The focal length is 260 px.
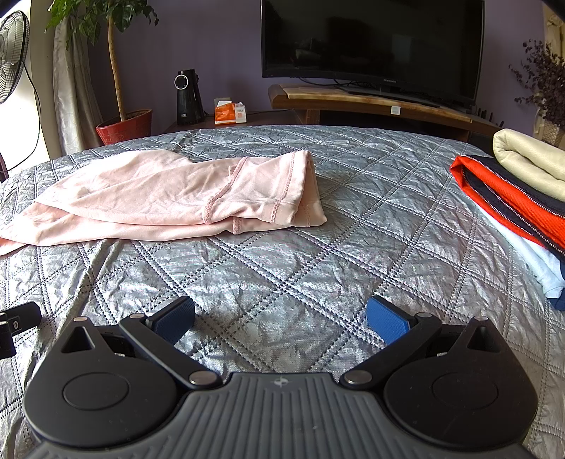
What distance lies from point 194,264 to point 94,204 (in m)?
0.147

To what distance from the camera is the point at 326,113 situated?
0.914m

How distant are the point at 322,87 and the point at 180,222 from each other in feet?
3.447

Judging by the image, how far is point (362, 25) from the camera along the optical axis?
2.507 feet

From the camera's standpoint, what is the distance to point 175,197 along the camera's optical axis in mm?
238

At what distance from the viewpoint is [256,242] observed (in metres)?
0.207

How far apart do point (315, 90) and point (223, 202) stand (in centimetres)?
93.5

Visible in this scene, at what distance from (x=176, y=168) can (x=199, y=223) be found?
96 mm

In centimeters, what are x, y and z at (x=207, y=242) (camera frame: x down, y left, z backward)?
(0.3, 5.9, -20.6)

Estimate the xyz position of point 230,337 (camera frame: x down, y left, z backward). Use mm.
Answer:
(56, 29, -141)

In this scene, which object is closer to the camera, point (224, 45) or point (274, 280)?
point (274, 280)

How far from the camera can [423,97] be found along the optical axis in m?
0.997

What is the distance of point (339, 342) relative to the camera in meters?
0.138

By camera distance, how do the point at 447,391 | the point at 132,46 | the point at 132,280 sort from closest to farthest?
the point at 447,391 → the point at 132,280 → the point at 132,46

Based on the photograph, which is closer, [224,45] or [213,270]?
[213,270]

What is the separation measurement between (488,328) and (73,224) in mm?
336

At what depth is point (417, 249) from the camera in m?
0.200

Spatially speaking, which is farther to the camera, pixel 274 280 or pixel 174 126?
pixel 174 126

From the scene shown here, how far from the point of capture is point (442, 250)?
7.76 inches

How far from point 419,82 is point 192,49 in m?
1.103

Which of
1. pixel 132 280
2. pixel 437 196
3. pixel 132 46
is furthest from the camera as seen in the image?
pixel 132 46

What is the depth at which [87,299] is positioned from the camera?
0.154 m

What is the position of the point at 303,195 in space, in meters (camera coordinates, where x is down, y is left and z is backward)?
(-0.038, -0.020, -0.233)
